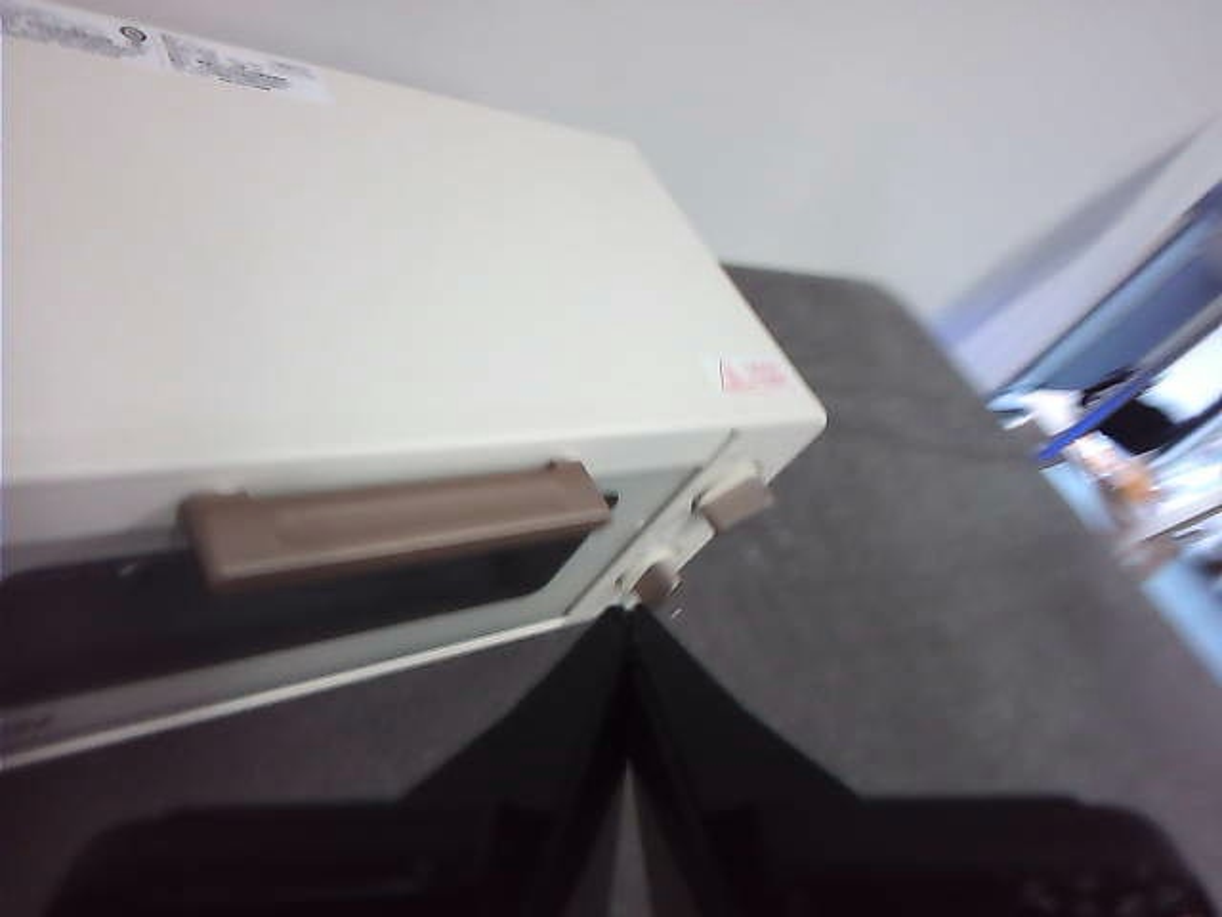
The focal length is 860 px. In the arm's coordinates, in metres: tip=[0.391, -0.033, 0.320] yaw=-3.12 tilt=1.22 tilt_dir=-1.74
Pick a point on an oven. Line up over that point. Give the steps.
Oven: pixel (363, 325)
Going straight down, the gripper lands at: (424, 907)
Offset right in the image ≈ -0.052 m
Offset up in the image ≈ 0.171 m
Image right, in the arm's axes = (cos(yaw), sin(yaw)) = (cos(-3.12), sin(-3.12)) = (-1.000, -0.022)
Image up, in the arm's axes = (-sin(yaw), cos(yaw)) = (0.022, -1.000)
Move = offset right · image right + offset up · image up = -0.052 · (-1.000, -0.022) + 0.171 · (0.022, -1.000) = (0.056, -0.170) m
Goal = tip + move = (0.391, -0.033) + (0.056, -0.170) = (0.447, -0.203) m
Distance to move = √(0.056² + (-0.170)²) = 0.179 m
Lined up before the move (within 0.02 m)? 0.179 ≥ 0.02, so no
